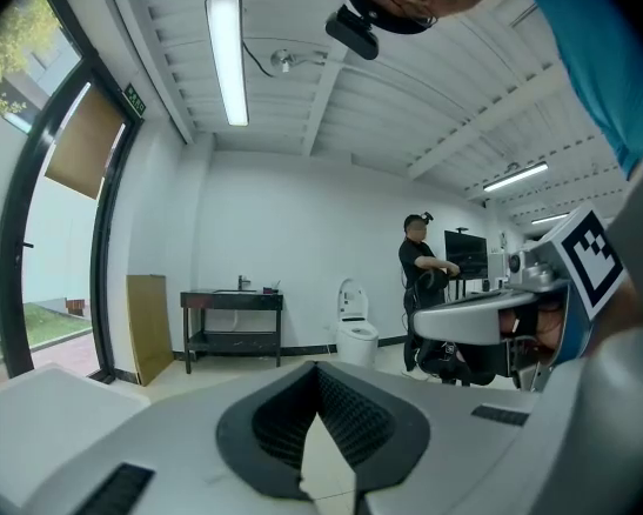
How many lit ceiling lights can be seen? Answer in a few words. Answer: three lights
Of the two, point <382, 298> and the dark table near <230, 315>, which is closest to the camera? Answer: Pretty sure it's the dark table near <230, 315>.
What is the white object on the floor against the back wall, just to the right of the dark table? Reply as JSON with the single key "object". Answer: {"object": "toilet"}
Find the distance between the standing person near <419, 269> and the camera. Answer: About 4.4 ft from the camera.
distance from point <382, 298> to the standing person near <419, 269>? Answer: It's about 3.8 ft.
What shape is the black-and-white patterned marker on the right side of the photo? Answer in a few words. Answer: a square
